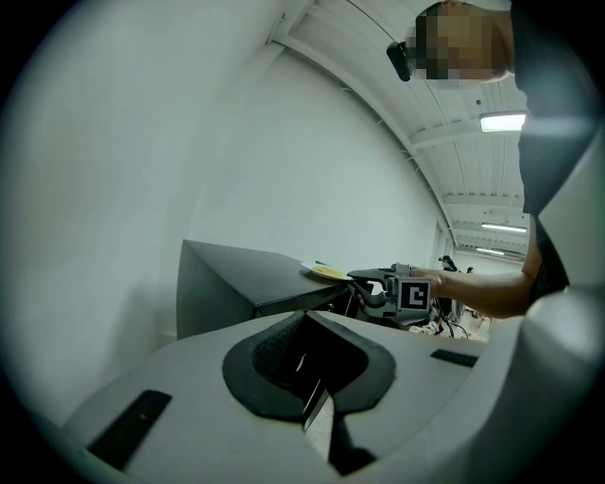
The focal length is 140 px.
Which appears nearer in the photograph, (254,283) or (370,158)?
(254,283)

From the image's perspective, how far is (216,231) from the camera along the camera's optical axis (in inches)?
27.20

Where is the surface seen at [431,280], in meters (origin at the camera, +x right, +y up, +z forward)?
(0.232, -0.071, 0.203)

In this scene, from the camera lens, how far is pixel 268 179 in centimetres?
80.1

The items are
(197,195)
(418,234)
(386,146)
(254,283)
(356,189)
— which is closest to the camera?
(254,283)

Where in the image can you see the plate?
(323, 273)

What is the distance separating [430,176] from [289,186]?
2392 mm

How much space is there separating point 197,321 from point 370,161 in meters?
1.626

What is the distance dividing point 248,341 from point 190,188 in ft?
2.714

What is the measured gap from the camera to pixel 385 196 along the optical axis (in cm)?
138.6

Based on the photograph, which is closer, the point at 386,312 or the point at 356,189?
the point at 386,312

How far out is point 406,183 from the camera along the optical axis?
1614mm

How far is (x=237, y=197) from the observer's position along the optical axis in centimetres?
72.8

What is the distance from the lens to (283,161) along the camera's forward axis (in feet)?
2.718

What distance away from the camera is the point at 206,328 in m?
0.173

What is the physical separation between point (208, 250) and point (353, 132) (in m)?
1.468

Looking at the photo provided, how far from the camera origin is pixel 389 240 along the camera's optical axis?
150.6cm

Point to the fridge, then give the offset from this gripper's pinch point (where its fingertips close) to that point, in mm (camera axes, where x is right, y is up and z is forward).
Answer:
[226,275], offset (-110, 8, 62)

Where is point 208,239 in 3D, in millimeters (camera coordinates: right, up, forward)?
(-505, 8, 675)
